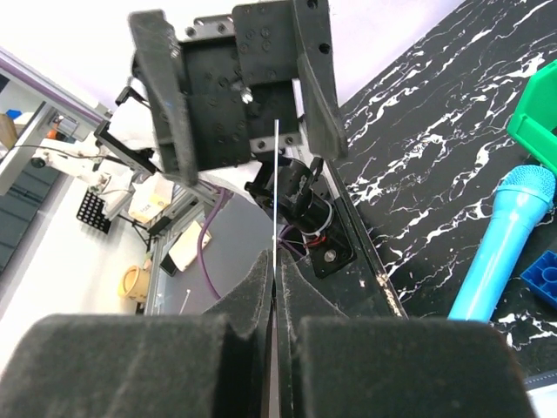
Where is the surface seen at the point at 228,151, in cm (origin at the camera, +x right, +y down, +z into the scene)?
(-3.4, -4.1, 23.1)

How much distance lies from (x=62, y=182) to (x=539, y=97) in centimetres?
309.8

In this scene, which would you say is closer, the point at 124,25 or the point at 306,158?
the point at 306,158

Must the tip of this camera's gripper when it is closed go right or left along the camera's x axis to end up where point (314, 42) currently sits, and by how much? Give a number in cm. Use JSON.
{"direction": "right", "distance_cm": 2.3}

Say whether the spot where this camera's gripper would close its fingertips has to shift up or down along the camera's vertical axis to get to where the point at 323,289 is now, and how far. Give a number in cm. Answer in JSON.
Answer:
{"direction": "down", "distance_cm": 9.2}

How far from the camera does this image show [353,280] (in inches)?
18.42

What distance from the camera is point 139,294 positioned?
2.479m

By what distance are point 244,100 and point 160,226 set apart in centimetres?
88.9

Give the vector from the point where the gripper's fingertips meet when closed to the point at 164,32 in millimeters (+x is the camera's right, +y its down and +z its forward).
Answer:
(-64, -122, 44)

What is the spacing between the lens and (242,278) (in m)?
0.643

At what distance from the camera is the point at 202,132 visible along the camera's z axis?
22.7 centimetres

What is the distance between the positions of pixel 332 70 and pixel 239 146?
78 millimetres

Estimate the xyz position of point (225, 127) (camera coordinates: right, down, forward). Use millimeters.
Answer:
(-35, -57, 228)

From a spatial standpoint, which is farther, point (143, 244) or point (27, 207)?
point (143, 244)

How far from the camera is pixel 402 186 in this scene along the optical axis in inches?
19.20

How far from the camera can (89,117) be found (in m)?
0.681

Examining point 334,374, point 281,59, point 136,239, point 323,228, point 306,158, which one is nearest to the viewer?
point 334,374

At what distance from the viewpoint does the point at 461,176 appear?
43.0 centimetres

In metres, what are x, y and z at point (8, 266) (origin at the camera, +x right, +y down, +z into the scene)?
(-1.782, 0.358, 2.219)

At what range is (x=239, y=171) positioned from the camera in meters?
0.488

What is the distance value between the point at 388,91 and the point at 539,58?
227 mm

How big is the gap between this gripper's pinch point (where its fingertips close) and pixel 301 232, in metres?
0.398

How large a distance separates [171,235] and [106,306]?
194.1 centimetres

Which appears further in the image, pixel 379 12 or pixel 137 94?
pixel 379 12

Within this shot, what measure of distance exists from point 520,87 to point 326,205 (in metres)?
0.298

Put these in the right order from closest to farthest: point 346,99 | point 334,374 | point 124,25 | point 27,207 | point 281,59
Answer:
point 334,374 → point 281,59 → point 124,25 → point 346,99 → point 27,207

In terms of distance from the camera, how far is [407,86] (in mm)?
587
